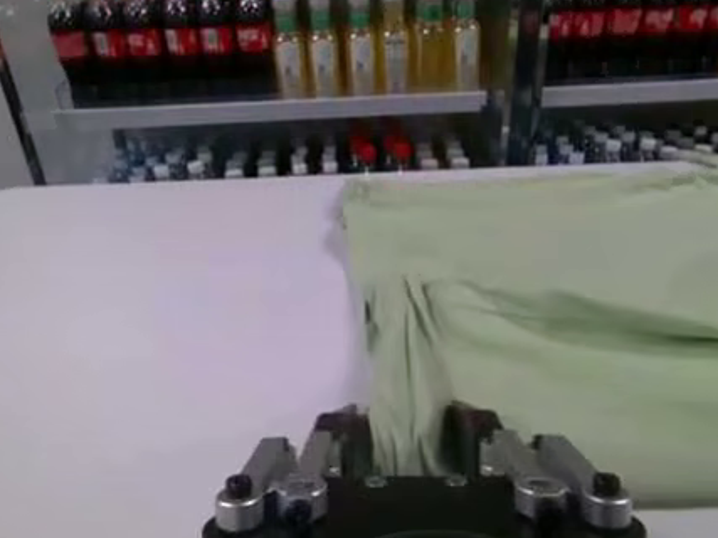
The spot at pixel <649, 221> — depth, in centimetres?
Roughly 40.9cm

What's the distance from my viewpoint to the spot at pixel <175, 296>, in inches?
Roughly 13.4in

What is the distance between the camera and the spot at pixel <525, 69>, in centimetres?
Roughly 108.2cm

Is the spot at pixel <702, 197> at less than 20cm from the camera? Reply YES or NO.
NO

